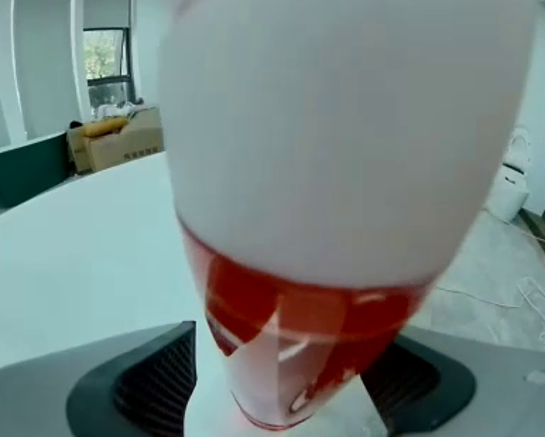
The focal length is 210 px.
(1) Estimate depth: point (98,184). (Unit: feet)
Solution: 1.7 feet
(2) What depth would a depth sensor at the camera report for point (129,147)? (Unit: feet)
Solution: 5.7 feet
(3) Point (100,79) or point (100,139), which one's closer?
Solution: point (100,139)
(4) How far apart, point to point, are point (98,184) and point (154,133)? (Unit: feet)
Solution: 5.5 feet
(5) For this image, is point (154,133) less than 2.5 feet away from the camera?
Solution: no
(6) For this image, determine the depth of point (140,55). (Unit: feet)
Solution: 7.5 feet
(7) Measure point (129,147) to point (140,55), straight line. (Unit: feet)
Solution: 5.7 feet
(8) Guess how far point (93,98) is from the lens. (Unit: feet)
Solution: 7.4 feet
